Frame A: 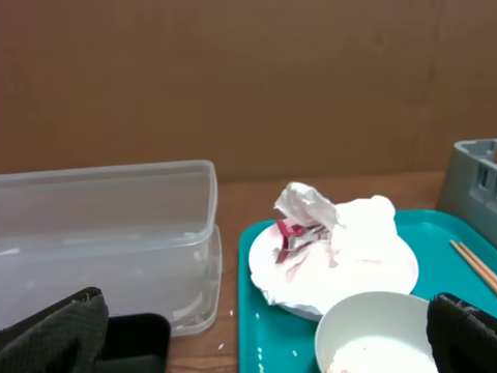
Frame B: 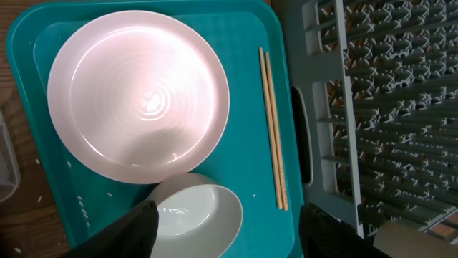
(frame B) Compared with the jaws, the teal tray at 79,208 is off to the left.
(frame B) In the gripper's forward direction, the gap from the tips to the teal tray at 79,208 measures 4.7 inches.
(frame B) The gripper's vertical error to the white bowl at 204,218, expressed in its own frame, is 6.7 inches down.
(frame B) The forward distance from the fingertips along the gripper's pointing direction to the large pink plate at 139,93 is 7.4 inches.
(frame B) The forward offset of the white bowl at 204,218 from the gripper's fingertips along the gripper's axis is 6.1 inches.
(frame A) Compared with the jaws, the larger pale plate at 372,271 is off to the right.
